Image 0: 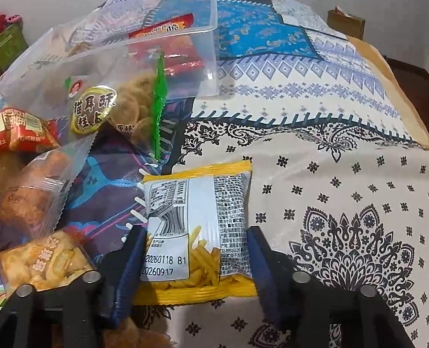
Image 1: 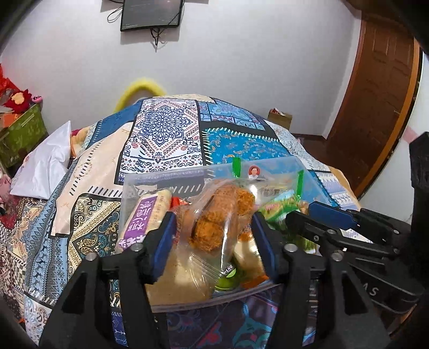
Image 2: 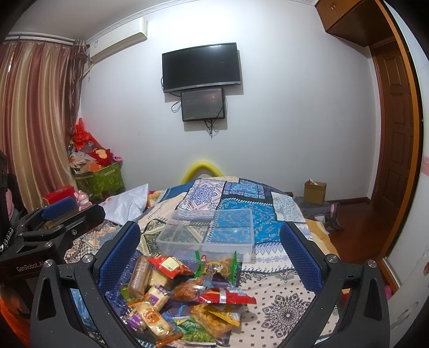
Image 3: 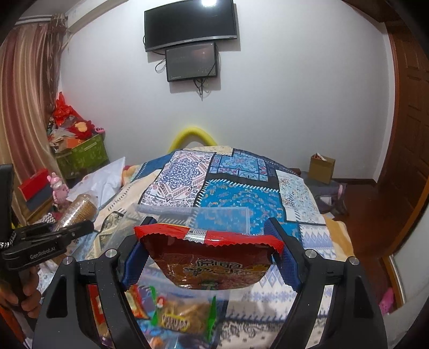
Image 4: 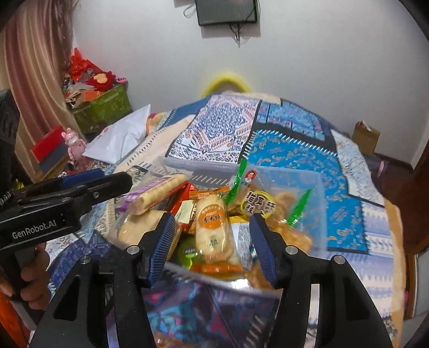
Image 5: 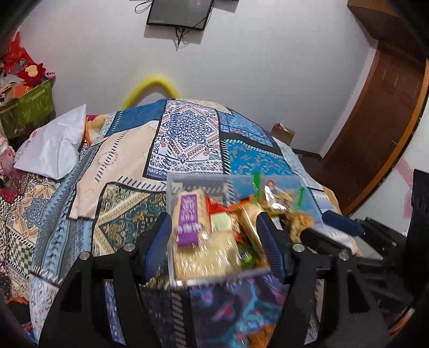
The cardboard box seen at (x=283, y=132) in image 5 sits 1215 mm from the camera.
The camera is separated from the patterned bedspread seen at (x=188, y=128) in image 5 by 414 mm.
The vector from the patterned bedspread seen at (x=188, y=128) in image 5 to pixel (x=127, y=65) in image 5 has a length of 972 mm.
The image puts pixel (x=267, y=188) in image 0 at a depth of 135 mm.
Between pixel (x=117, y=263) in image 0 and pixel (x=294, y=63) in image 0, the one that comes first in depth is pixel (x=117, y=263) in image 0.
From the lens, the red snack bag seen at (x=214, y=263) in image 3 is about 88 mm away.
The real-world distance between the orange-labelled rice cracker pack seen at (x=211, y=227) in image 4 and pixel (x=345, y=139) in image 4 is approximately 462 mm.
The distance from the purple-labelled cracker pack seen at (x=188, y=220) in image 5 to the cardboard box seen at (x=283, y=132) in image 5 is 1246 mm.
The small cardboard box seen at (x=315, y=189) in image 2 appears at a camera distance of 1203 mm.
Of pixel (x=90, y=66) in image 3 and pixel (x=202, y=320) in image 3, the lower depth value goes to pixel (x=202, y=320) in image 3.
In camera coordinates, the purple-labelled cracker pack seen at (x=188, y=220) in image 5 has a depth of 175 mm.
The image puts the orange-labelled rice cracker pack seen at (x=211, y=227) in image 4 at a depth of 172 mm.
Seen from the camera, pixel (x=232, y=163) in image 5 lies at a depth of 376 mm.
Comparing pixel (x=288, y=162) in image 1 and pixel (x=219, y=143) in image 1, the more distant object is pixel (x=219, y=143) in image 1.
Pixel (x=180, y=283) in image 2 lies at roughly 290 mm from the camera.
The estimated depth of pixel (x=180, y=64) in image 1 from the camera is 955 mm.
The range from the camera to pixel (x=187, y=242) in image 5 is 156 mm.
